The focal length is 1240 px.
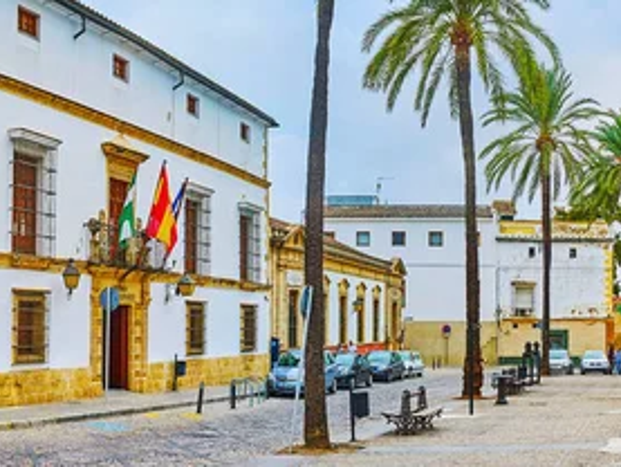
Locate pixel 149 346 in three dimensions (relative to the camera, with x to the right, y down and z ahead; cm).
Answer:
(-419, 295, 3271)

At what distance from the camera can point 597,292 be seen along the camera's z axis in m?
73.1

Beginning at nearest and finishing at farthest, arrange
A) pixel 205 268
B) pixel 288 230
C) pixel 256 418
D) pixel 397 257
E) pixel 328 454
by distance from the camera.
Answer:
pixel 328 454 → pixel 256 418 → pixel 205 268 → pixel 288 230 → pixel 397 257

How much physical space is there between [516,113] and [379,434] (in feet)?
83.1

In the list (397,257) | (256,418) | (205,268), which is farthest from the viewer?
(397,257)

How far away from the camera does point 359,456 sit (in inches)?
685

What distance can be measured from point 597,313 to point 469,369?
150 ft

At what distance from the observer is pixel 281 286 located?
46.4 meters

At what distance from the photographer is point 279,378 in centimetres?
3484

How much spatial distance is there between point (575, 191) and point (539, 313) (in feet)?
80.8

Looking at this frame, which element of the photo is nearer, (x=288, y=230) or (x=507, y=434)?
(x=507, y=434)

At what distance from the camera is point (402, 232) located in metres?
73.5

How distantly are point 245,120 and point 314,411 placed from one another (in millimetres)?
22196

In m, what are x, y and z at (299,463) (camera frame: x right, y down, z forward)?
(-0.15, 3.08, 16.68)

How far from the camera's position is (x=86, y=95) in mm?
29081

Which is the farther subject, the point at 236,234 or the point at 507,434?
the point at 236,234

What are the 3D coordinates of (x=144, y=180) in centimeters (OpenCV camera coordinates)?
(-426, -136, 3235)

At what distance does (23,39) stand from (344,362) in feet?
57.8

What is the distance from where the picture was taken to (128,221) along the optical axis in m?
29.5

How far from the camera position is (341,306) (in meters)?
55.7

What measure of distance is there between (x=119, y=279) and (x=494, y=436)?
44.4 feet

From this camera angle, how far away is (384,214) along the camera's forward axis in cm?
7356

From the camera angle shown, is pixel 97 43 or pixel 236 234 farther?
pixel 236 234
